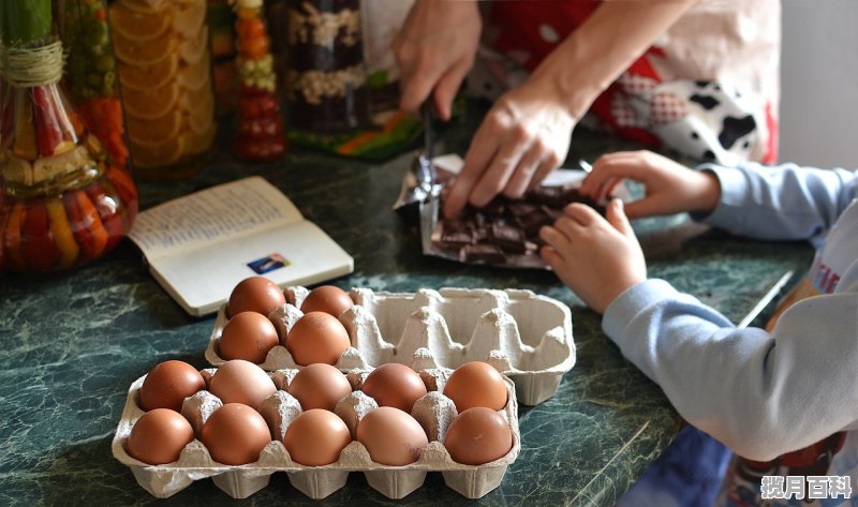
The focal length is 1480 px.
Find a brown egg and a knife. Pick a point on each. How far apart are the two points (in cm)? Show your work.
Brown egg: at (391, 436), depth ≈ 91.0 cm
Knife: at (427, 149), depth ≈ 125.7 cm
Gap across the image ≈ 20.2 cm
Depth gap = 125.7 - 91.0 = 34.7 cm
Total distance = sqrt(gap across the image^2 + depth gap^2) = sqrt(20.2^2 + 34.7^2) = 40.2 cm
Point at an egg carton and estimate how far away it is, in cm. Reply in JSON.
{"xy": [334, 472], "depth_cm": 92.1}
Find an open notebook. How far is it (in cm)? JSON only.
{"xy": [234, 243], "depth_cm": 117.5}
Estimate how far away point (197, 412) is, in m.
0.93
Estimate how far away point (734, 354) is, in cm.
99.3
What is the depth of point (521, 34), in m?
1.38
